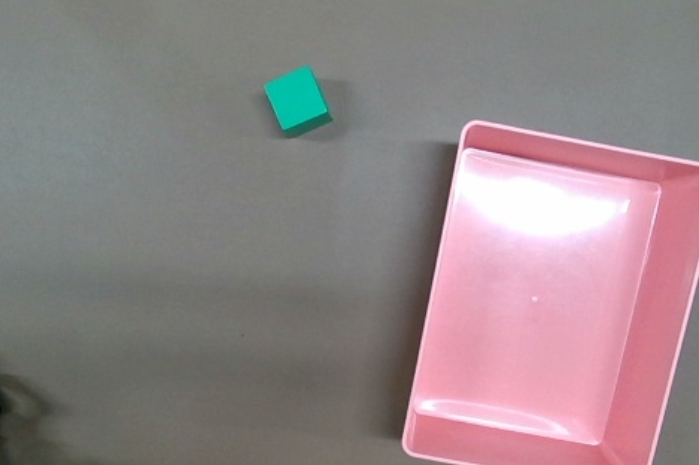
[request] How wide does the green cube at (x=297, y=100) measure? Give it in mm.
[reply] Approx. 50 millimeters.
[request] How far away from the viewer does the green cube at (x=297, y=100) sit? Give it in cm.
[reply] Approx. 56.4 centimeters.
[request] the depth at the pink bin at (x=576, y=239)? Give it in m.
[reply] Approx. 0.623 meters.
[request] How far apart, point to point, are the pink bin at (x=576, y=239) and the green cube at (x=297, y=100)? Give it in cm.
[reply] Approx. 32.5 centimeters.
